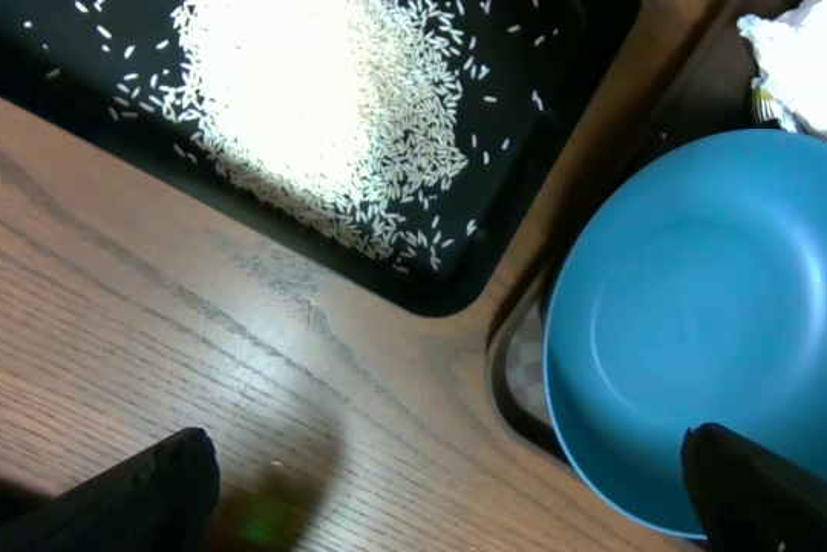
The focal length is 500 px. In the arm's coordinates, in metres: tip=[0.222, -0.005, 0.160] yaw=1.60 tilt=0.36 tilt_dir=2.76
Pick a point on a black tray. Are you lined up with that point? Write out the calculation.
Black tray: at (2, 60)
Spot straight below the gripper: (398, 307)
Gap right in the picture ≈ -0.177 m
Gap up in the picture ≈ 0.113 m
Picture right, in the arm's axes = (cos(yaw), sin(yaw)) = (cos(1.60), sin(1.60)) = (-0.029, 1.000)
Picture up, in the arm's axes = (-sin(yaw), cos(yaw)) = (-1.000, -0.029)
Move = gap right × picture right + gap up × picture up = -0.177 × (-0.029, 1.000) + 0.113 × (-1.000, -0.029) = (-0.108, -0.180) m
Target = tip + move = (0.222, -0.005) + (-0.108, -0.180) = (0.114, -0.185) m
Length of the move = √((-0.108)² + (-0.180)²) = 0.210 m
Lined up (within 0.02 m)? 0.210 ≥ 0.02, so no
